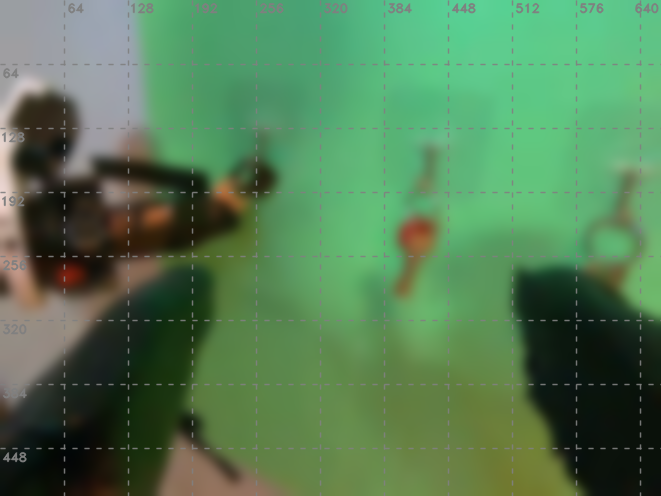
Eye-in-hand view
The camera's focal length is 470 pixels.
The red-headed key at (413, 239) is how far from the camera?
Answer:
25.0 centimetres
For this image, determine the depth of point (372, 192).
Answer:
25.7 centimetres
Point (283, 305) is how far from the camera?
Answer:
31.7 centimetres
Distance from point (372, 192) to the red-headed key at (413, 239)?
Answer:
3.4 centimetres
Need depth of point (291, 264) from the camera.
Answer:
30.2 centimetres
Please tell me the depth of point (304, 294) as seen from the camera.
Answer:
30.6 centimetres
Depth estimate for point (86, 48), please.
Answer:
32.7 centimetres
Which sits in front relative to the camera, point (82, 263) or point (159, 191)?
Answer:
point (82, 263)
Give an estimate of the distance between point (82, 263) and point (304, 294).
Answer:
13.0 centimetres
